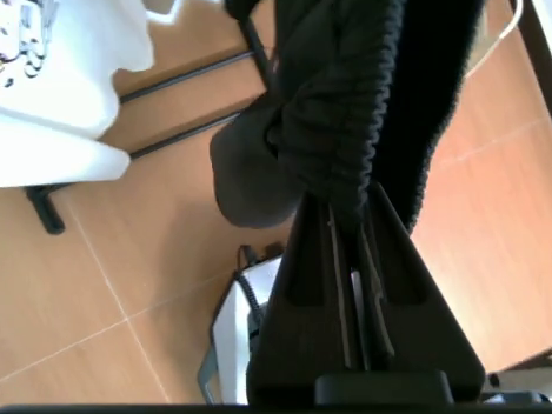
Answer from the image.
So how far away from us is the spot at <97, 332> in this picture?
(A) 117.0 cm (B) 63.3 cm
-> (A) 117.0 cm
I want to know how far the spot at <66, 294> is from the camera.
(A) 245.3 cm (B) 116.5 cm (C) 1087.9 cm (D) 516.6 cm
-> (B) 116.5 cm
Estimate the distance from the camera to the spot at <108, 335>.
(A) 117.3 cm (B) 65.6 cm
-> (A) 117.3 cm
